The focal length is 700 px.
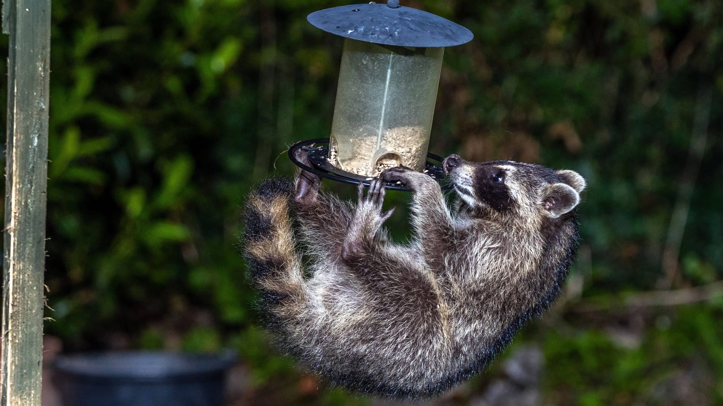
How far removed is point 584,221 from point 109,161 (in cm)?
425

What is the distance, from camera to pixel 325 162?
283cm

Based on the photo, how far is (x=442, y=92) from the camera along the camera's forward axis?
6.02 m

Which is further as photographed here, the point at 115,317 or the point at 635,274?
the point at 635,274

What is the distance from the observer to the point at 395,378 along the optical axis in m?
2.99

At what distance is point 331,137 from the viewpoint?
294 cm

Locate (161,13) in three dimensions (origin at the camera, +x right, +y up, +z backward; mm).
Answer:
(-1352, 1285, -4754)

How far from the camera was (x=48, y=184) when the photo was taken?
4223mm

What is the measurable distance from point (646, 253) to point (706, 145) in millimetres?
1177

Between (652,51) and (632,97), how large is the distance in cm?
44

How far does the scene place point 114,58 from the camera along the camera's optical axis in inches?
182

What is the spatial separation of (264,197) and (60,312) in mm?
2761

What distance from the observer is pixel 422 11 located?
250 centimetres

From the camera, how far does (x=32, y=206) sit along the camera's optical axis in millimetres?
1908

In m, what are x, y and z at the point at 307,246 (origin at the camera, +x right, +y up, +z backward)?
(-0.25, -0.20, -3.27)

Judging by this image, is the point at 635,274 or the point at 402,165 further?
the point at 635,274

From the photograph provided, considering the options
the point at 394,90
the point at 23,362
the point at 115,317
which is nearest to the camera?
the point at 23,362

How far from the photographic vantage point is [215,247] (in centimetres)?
592

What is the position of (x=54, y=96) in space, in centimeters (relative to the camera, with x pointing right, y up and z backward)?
(-182, 63, -416)

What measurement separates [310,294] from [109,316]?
3.11 meters

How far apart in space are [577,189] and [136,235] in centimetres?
296

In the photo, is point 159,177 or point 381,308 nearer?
point 381,308

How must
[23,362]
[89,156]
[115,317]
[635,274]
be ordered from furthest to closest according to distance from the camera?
[635,274]
[115,317]
[89,156]
[23,362]
